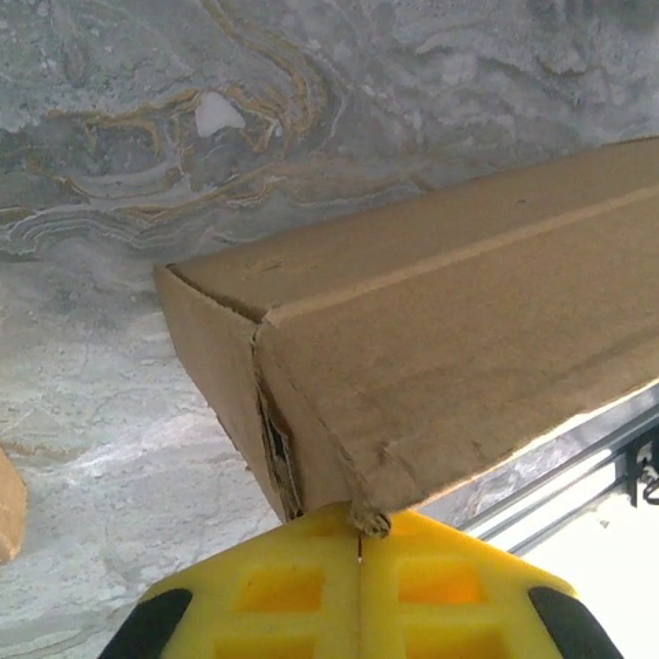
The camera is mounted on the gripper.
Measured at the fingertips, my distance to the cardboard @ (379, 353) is 0.034 metres.
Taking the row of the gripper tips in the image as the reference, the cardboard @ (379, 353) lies above it.
